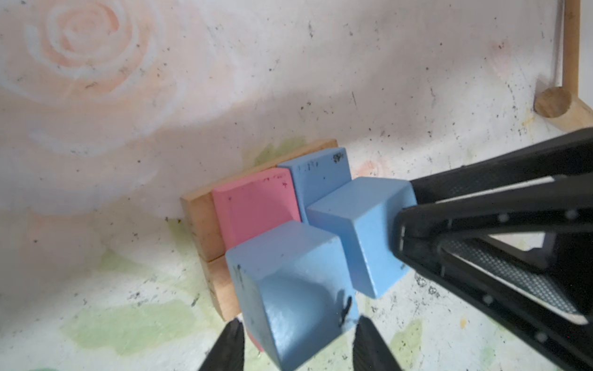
Camera-wise, the blue slab at pixel column 319, row 175 or the wooden mallet at pixel column 566, row 34, which is closer?
The blue slab

Estimate how far from the lens the pink slab at pixel column 256, row 210 is. Give it in cm.
11.9cm

which one closer to camera, pixel column 172, row 249 or pixel column 331, row 353?
Pixel column 172, row 249

Distance from camera to pixel column 322, row 163 minus distance to pixel column 338, row 303: what is it? Give it in cm.
3.0cm

What's the distance to pixel column 356, row 8 from the camera position? Give it in cm.
17.3cm

Pixel column 316, row 90 is how far from the camera? Give it in cm.
16.3cm

Is pixel column 162, row 186 less than 20cm out from the lens?
Yes

